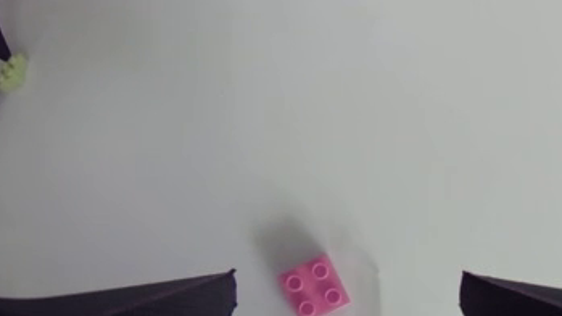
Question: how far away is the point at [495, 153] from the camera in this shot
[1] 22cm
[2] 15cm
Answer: 1

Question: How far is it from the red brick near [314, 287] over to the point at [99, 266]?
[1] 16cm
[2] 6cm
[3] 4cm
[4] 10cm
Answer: 1

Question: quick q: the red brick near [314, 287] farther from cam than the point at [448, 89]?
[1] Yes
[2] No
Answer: 2

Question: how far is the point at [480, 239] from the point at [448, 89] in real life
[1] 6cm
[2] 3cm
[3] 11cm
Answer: 3

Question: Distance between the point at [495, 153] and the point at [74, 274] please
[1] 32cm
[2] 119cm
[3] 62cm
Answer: 1

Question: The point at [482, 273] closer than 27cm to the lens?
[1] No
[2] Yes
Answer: 2

